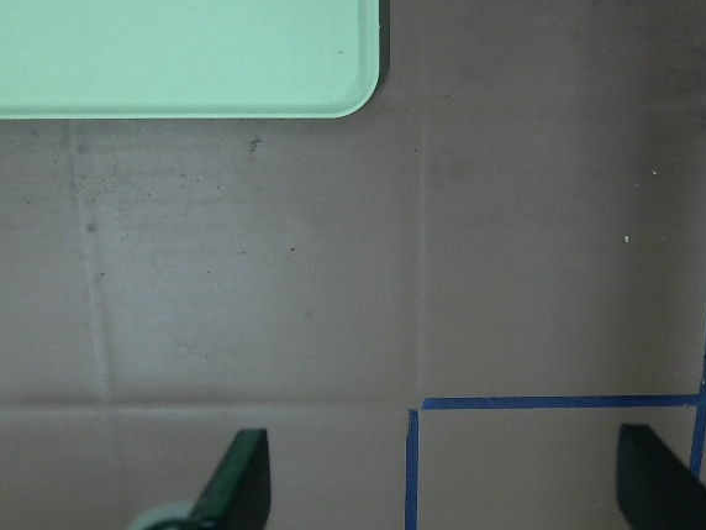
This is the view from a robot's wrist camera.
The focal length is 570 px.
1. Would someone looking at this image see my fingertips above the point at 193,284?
no
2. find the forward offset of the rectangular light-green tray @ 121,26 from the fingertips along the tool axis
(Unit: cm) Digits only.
24.2
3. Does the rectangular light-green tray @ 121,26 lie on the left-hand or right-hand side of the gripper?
left
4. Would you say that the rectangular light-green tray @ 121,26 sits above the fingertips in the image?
yes
